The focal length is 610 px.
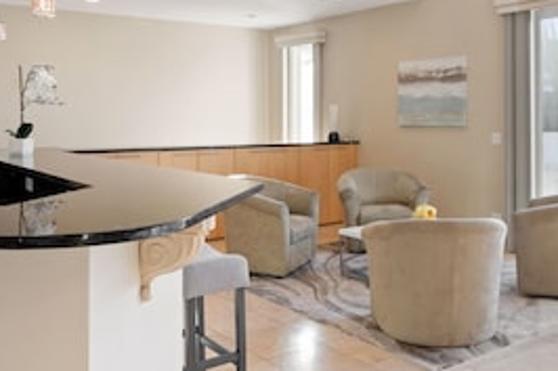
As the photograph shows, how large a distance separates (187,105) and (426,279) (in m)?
5.48

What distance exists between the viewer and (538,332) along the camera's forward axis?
12.5 feet

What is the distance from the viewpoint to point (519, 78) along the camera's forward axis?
18.2 feet

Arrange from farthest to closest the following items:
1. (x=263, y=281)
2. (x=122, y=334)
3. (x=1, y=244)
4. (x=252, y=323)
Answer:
(x=263, y=281)
(x=252, y=323)
(x=122, y=334)
(x=1, y=244)

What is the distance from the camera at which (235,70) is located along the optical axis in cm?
863

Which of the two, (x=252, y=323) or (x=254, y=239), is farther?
(x=254, y=239)

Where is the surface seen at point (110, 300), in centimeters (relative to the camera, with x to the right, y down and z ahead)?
(-47, 32, 183)

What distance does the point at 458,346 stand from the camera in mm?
3581

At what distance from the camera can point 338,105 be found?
7.70 meters

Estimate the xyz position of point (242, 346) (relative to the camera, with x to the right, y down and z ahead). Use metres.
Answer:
(-0.15, 0.71, 2.85)

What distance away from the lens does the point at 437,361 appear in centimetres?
342

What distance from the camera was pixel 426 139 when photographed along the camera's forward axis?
6.60m

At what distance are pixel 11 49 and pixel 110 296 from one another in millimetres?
6102

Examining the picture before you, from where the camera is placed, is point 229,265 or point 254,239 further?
point 254,239

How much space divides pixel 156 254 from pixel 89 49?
620 cm

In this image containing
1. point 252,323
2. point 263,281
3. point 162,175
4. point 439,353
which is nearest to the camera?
point 162,175

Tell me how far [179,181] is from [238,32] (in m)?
6.56

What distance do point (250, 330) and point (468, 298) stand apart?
141 centimetres

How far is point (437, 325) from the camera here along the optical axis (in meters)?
3.55

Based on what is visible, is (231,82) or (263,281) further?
(231,82)

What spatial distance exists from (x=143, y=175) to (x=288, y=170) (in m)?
4.27

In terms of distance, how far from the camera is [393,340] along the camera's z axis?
147 inches

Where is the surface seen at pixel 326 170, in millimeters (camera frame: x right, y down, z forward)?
(570, -190, 7181)
